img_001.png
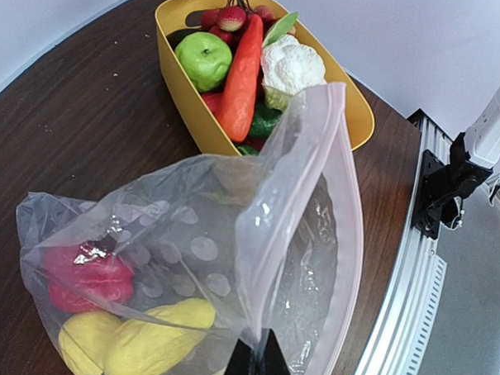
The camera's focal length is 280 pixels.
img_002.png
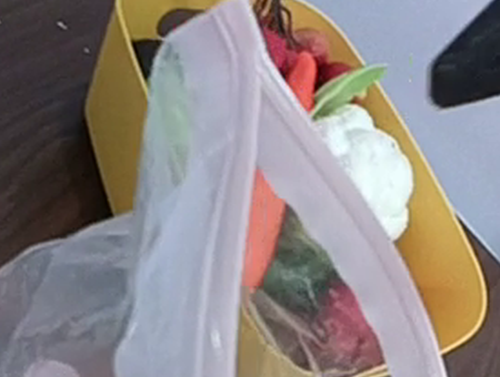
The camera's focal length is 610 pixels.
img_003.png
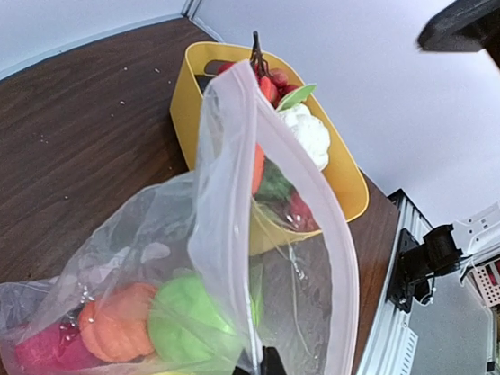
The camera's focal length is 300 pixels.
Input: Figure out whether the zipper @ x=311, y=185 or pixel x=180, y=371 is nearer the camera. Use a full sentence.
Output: Between pixel x=180, y=371 and the zipper @ x=311, y=185, the one that comes first in depth is the zipper @ x=311, y=185.
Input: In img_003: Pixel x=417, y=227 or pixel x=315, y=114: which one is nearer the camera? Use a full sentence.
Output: Of pixel x=417, y=227 and pixel x=315, y=114, the one in front from the camera's view is pixel x=315, y=114.
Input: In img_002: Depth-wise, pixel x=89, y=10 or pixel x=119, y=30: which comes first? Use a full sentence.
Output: Pixel x=89, y=10 and pixel x=119, y=30 differ in depth, and the closer of them is pixel x=119, y=30.
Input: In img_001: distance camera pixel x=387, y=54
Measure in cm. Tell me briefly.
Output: The camera is separated from pixel x=387, y=54 by 50.7cm.
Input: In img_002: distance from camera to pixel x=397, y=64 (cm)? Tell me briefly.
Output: The range from the camera to pixel x=397, y=64 is 66.5cm.
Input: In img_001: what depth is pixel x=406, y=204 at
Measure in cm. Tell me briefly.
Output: The distance between the lens and pixel x=406, y=204 is 44.9cm.
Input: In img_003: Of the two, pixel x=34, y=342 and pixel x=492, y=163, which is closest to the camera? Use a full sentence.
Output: Between pixel x=34, y=342 and pixel x=492, y=163, the lens is nearest to pixel x=34, y=342.
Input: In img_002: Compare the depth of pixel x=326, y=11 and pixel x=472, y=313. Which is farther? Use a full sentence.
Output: In terms of distance to the camera, between pixel x=326, y=11 and pixel x=472, y=313 the larger belongs to pixel x=326, y=11.
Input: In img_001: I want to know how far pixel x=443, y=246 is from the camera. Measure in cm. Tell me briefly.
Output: Pixel x=443, y=246 is at a depth of 43.7cm.
